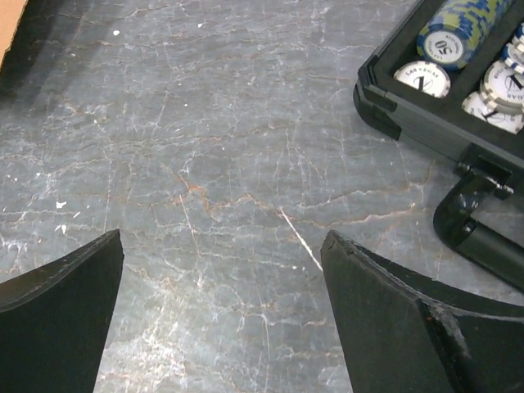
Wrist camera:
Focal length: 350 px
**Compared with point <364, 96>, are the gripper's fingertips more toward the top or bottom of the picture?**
bottom

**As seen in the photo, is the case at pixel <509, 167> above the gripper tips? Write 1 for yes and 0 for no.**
1

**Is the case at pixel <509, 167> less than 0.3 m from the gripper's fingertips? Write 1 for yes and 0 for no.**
1

